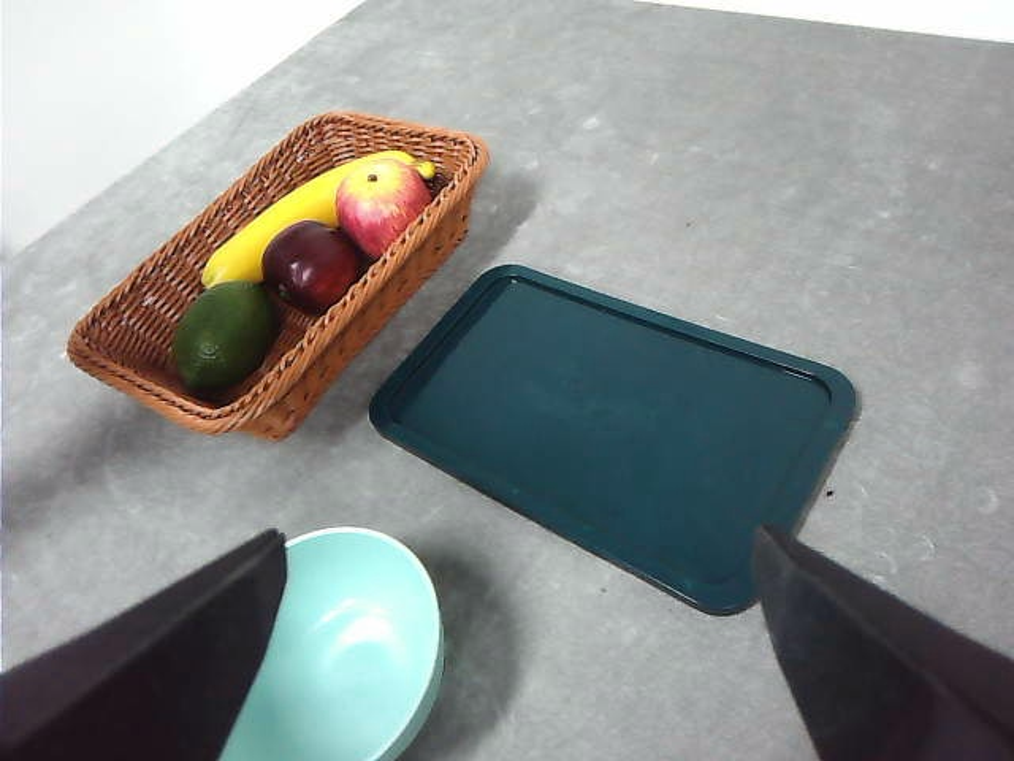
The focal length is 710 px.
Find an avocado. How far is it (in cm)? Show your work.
Location: (221, 333)
Opposite edges: (181, 378), (267, 292)
Size in the image = √((267 - 181)² + (378 - 292)²) = 122 px
True size ≈ 8.2 cm
Depth = focal length × true size / size in the image = 710 × 8.2 / 122 = 47.7 cm
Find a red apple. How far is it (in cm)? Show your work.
Location: (381, 203)
Opposite edges: (346, 233), (414, 165)
Size in the image = √((414 - 346)² + (233 - 165)²) = 96 px
True size ≈ 7.0 cm
Depth = focal length × true size / size in the image = 710 × 7.0 / 96 = 51.8 cm
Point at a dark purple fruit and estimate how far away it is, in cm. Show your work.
Location: (314, 263)
Opposite edges: (279, 297), (345, 230)
Size in the image = √((345 - 279)² + (297 - 230)²) = 94 px
True size ≈ 6.6 cm
Depth = focal length × true size / size in the image = 710 × 6.6 / 94 = 49.9 cm
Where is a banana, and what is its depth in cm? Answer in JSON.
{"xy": [293, 214], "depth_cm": 54.5}
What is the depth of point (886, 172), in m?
0.513
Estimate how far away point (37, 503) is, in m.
0.487
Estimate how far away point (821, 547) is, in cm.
35.8
